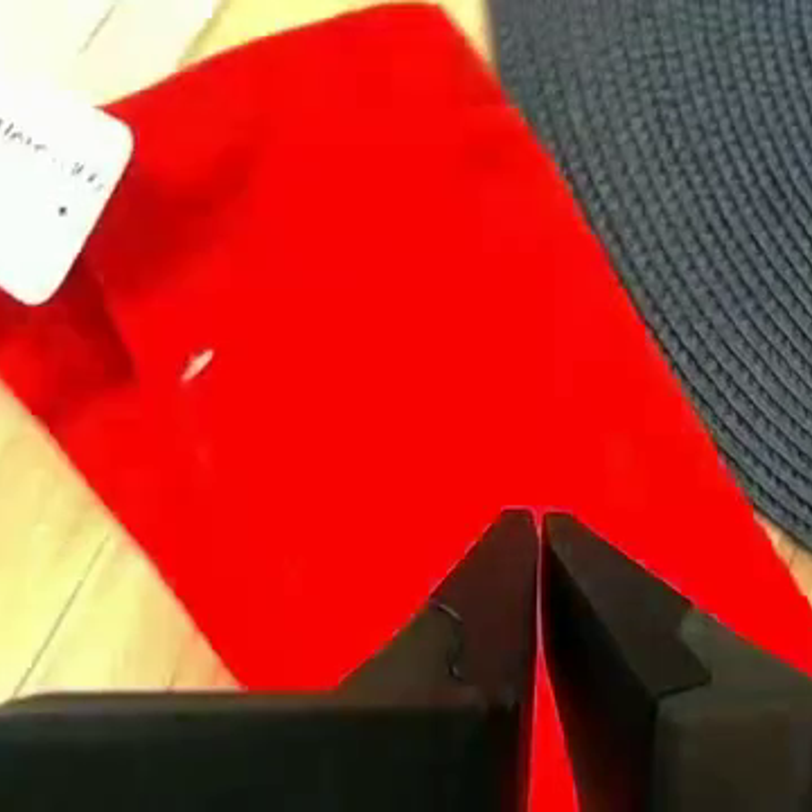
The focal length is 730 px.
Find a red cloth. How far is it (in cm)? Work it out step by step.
Pixel: (341, 260)
Edge pixels: (166, 581), (632, 310)
Span in pixels = sqrt((632 - 166)^2 + (581 - 310)^2) = 539 px
Physical span ≈ 12.3 cm
Distance = focal length * physical span / span in pixels = 730 * 12.3 / 539 = 16.7 cm
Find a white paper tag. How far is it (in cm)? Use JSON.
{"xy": [1, 149], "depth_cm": 15.4}
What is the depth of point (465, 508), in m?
0.166
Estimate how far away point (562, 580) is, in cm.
8.3
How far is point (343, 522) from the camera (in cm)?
16.0
